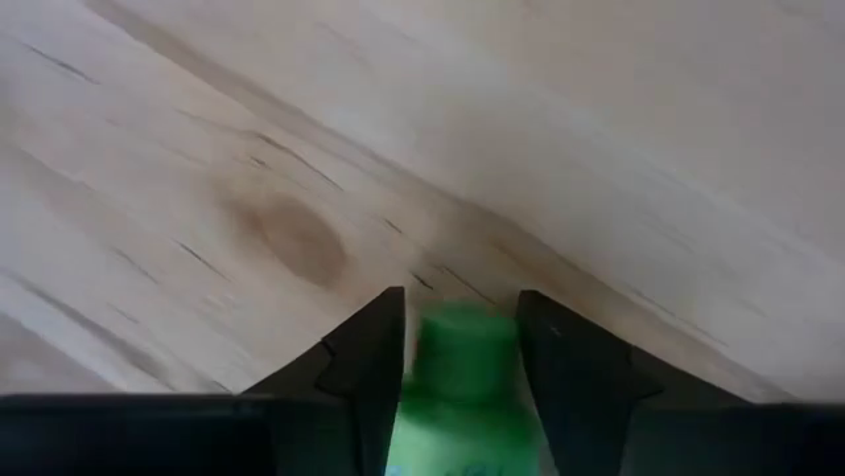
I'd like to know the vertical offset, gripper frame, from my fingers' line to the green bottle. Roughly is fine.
Estimate: 13 millimeters down.
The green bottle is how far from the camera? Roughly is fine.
91 millimeters or so.
